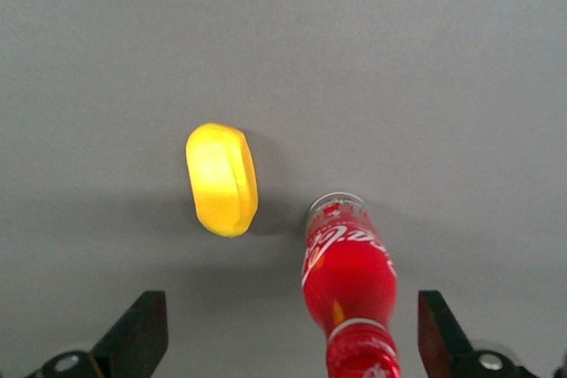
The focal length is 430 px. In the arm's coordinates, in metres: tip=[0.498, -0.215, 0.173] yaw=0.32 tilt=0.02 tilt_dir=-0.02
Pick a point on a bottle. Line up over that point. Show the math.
Bottle: pixel (349, 282)
Where the gripper would land: (297, 191)
Gap right in the image ≈ 0.026 m
Gap up in the image ≈ -0.008 m
Image right, in the arm's axes = (cos(yaw), sin(yaw)) = (cos(0.32), sin(0.32)) = (0.949, 0.315)
Image up, in the arm's axes = (-sin(yaw), cos(yaw)) = (-0.315, 0.949)
Move = gap right * image right + gap up * image up = 0.026 * (0.949, 0.315) + (-0.008) * (-0.315, 0.949) = (0.027, 0.001) m
Goal = tip + move = (0.498, -0.215) + (0.027, 0.001) = (0.525, -0.214) m
Length of the move = sqrt(0.027^2 + 0.001^2) = 0.027 m
Lined up already (within 0.02 m)? 0.027 >= 0.02, so no
